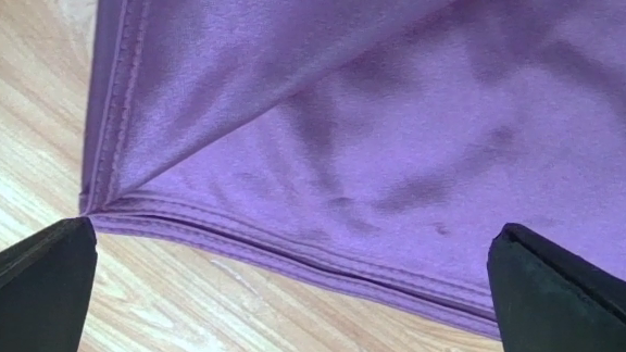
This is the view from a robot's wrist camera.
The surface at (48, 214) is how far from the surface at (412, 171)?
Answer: The surface at (48, 214) lies at a distance from the surface at (412, 171) of about 5 inches.
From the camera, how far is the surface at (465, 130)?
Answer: Seen from the camera, the surface at (465, 130) lies at a depth of 8 inches.
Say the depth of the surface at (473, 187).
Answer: In this image, the depth of the surface at (473, 187) is roughly 9 inches.
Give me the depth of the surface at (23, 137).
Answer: The z-distance from the camera to the surface at (23, 137) is 9 inches.
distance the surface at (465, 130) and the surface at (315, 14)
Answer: The direct distance between the surface at (465, 130) and the surface at (315, 14) works out to 2 inches.
